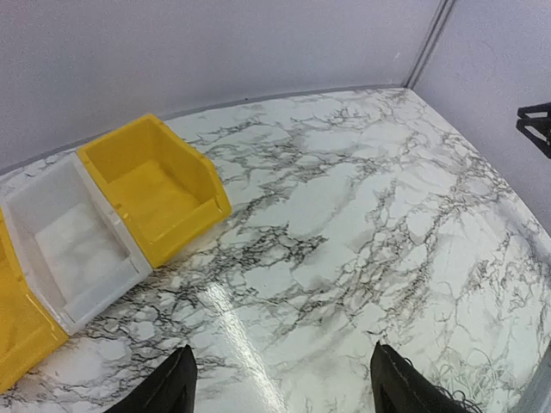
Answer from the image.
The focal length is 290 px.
**Could you estimate how far pixel [139, 183] is from the camera?**
about 381mm

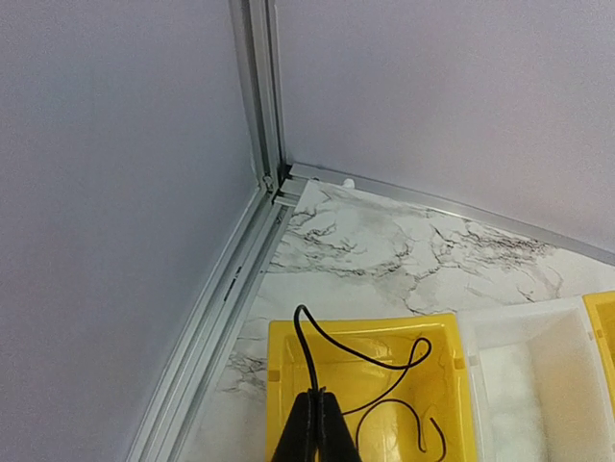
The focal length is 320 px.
**Could you estimate how far pixel [82, 195] is from the camera?**
about 157mm

